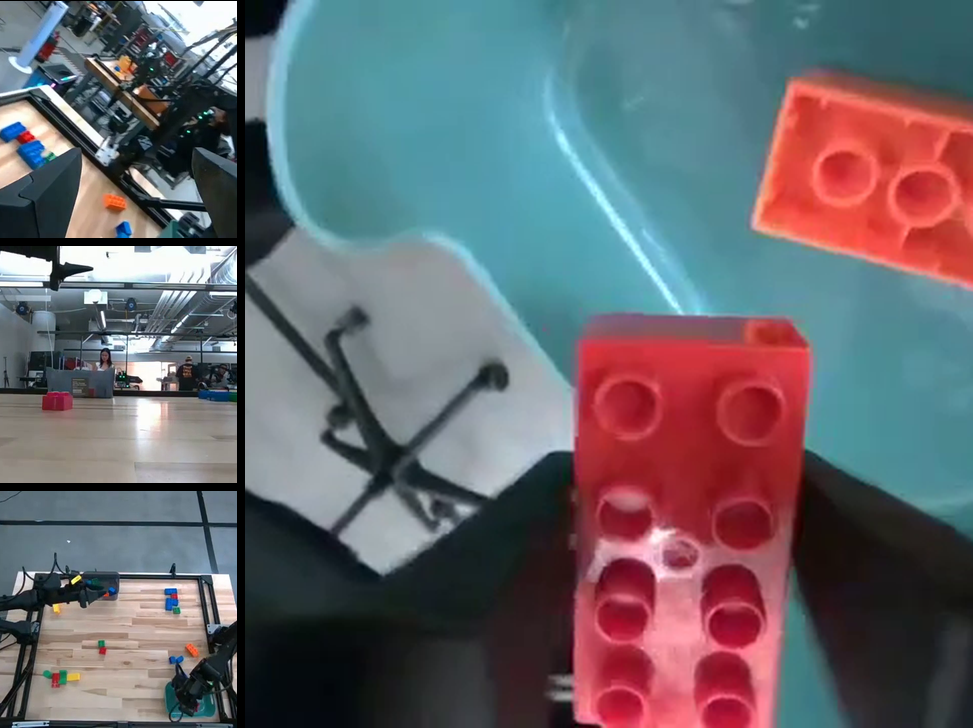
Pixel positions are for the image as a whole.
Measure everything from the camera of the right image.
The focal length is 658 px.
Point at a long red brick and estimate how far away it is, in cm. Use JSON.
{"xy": [682, 534], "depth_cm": 9.2}
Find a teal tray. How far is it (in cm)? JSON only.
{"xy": [472, 142], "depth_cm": 16.2}
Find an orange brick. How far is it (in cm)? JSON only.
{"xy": [945, 186], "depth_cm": 12.5}
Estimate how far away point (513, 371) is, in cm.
154.8
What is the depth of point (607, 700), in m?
0.098
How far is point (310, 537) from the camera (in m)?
1.178
